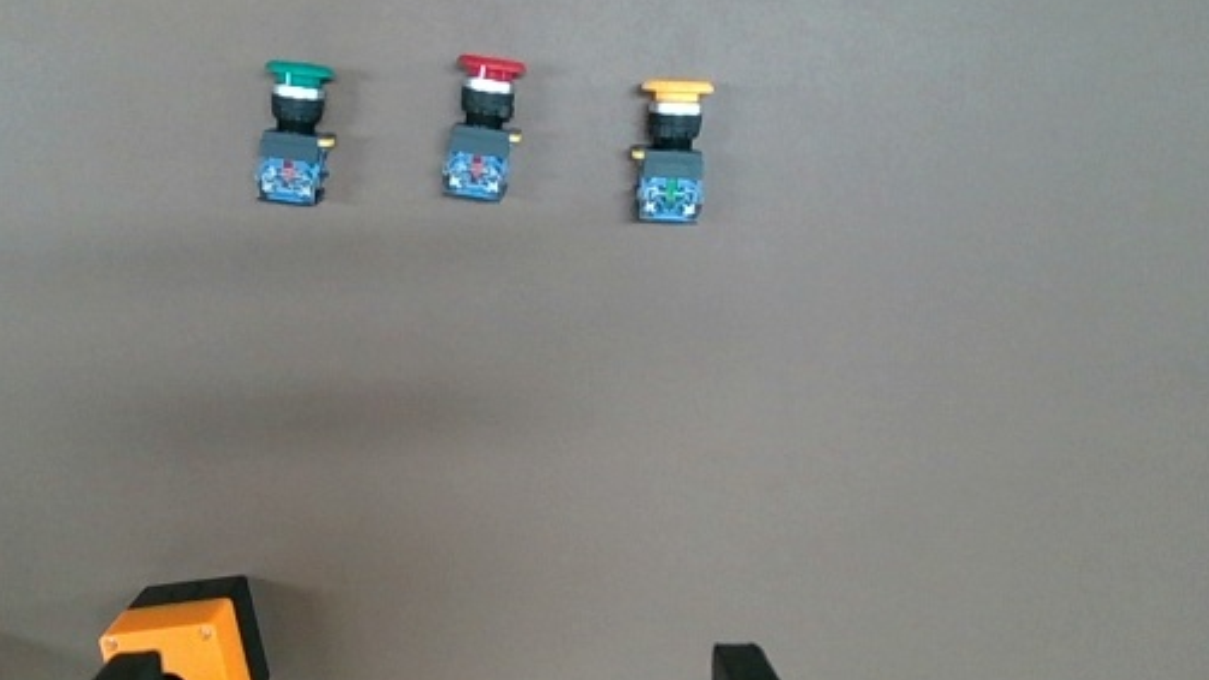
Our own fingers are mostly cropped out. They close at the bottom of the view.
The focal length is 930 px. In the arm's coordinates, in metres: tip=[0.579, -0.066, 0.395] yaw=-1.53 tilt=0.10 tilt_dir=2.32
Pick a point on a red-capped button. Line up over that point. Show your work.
Red-capped button: at (477, 63)
Spot straight below the gripper: (528, 304)
Error right in the picture ≈ -0.024 m
Error up in the picture ≈ 0.136 m
Picture right, in the arm's axes = (cos(yaw), sin(yaw)) = (cos(-1.53), sin(-1.53)) = (0.041, -0.999)
Picture up, in the arm's axes = (-sin(yaw), cos(yaw)) = (0.999, 0.041)
Move = error right × picture right + error up × picture up = -0.024 × (0.041, -0.999) + 0.136 × (0.999, 0.041) = (0.135, 0.030) m
New position = tip + move = (0.579, -0.066) + (0.135, 0.030) = (0.714, -0.036) m
Distance to move = √(0.135² + 0.030²) = 0.138 m
Lined up to begin with (within 0.02 m)? 0.138 ≥ 0.02, so no
